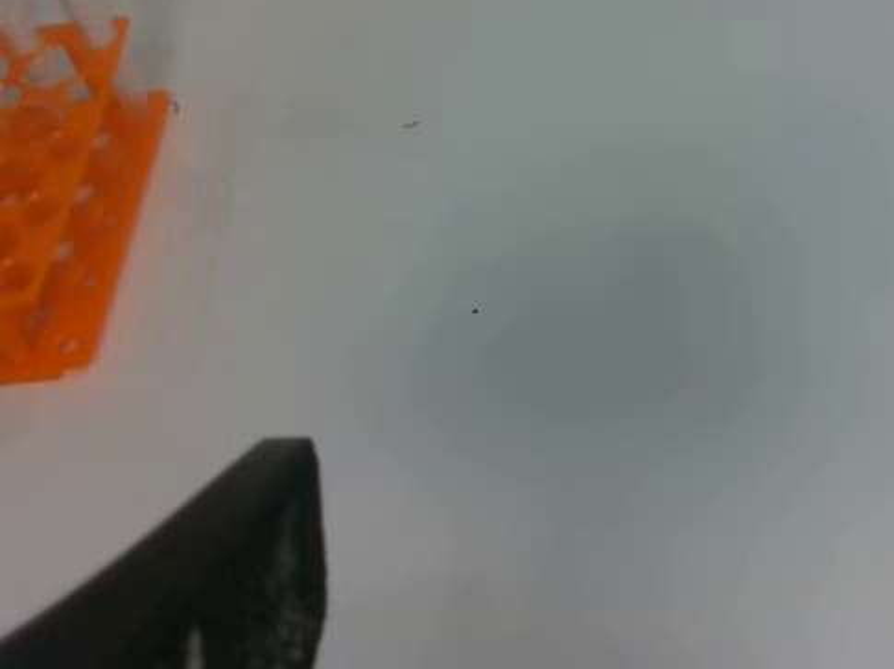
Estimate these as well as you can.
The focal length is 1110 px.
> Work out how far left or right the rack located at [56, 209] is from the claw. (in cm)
left by 22.1 cm
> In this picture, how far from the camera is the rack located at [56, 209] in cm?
46.0 cm
